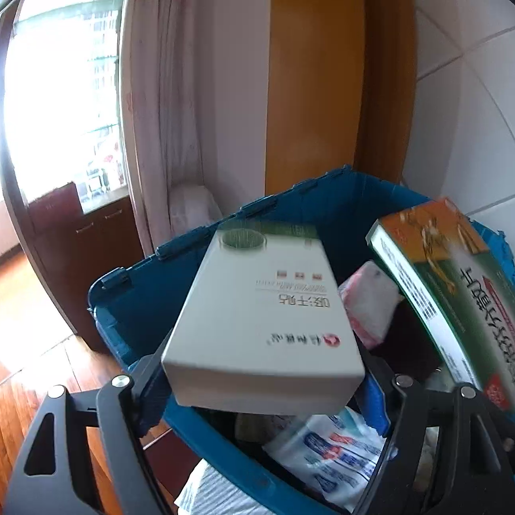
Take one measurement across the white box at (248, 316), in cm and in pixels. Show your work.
Real size ≈ 7.3 cm
Opposite edges: (180, 312), (348, 323)
Size in the image = sqrt((348 - 180)^2 + (323 - 312)^2) = 168 px
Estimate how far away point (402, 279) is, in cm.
10.5
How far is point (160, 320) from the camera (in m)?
0.238
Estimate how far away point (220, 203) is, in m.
1.301
